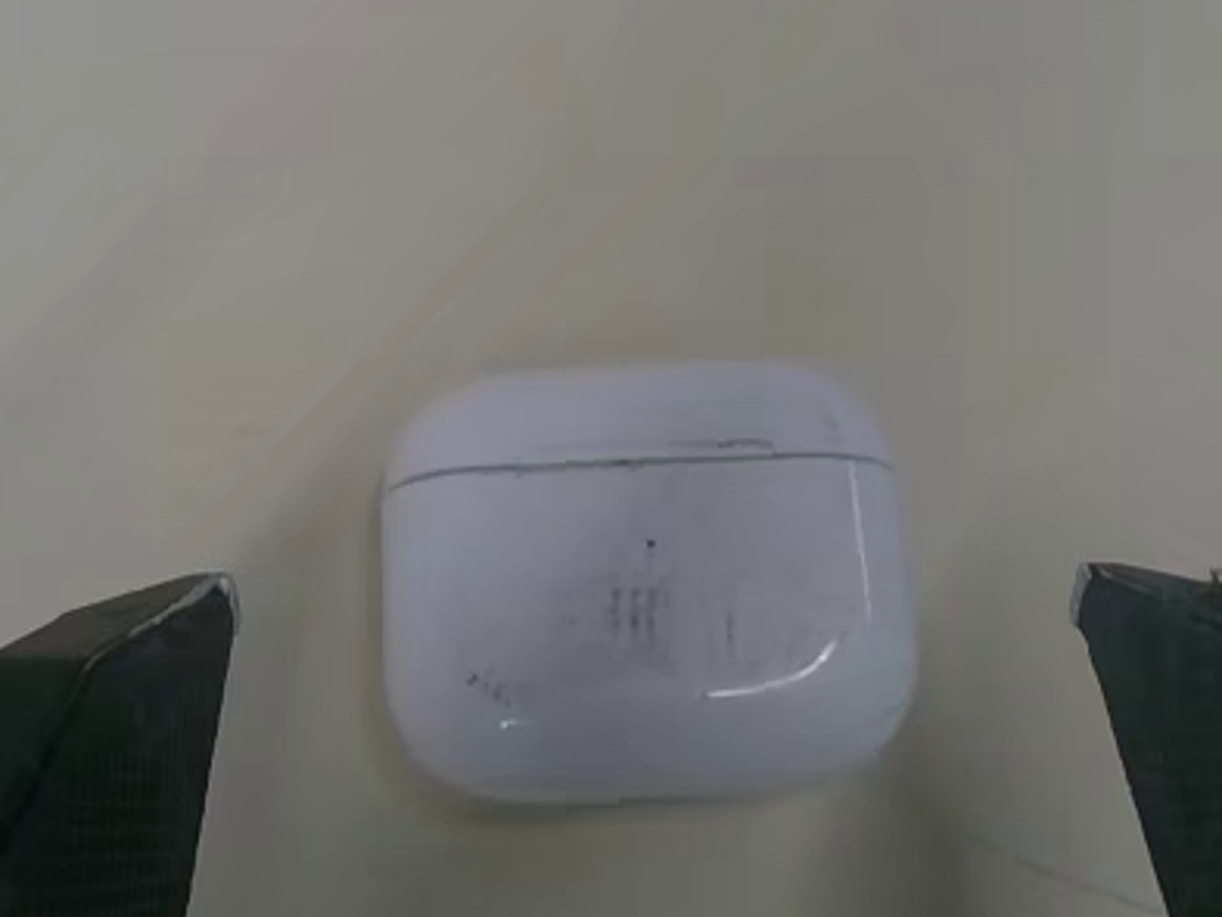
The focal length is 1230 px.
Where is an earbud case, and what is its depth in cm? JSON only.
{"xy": [648, 573], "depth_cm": 10.4}
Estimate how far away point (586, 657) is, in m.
0.102
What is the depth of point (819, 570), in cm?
10.5
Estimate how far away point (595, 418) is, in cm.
10.9
